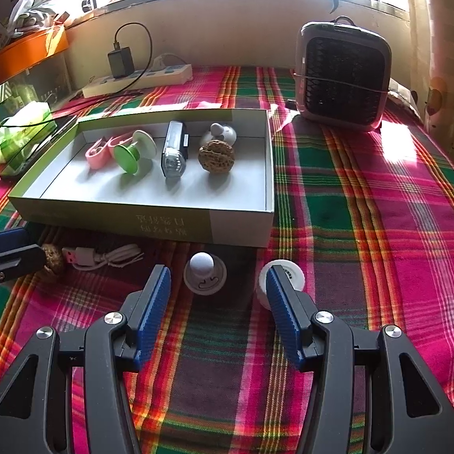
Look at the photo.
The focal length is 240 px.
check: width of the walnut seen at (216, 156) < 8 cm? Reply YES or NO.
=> YES
